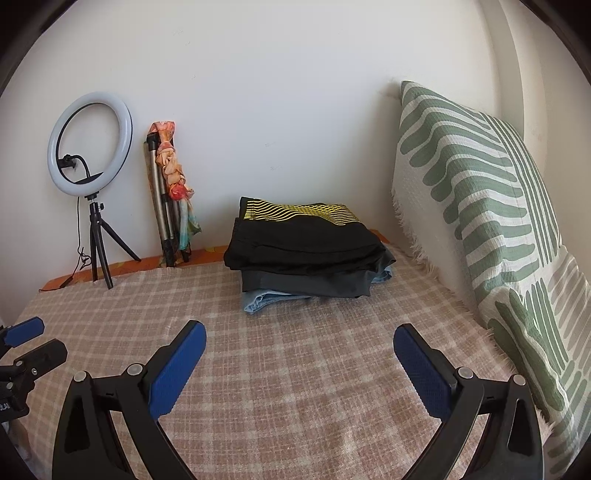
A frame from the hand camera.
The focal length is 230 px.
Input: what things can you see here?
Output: there's a ring light on a small tripod, a folded stand with a colorful scarf, a stack of folded clothes, a checked bedspread, a green and white patterned cloth, and some black gripper parts with blue pads.
Input: please estimate depth for point (306, 134)
Answer in a sentence.
Output: Point (306, 134) sits about 18.9 in away.
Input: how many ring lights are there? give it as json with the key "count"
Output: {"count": 1}
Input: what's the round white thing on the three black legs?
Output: it's a ring light on a little tripod.
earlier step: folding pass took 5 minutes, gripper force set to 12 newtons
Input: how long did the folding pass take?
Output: the folding pass took 5 minutes.
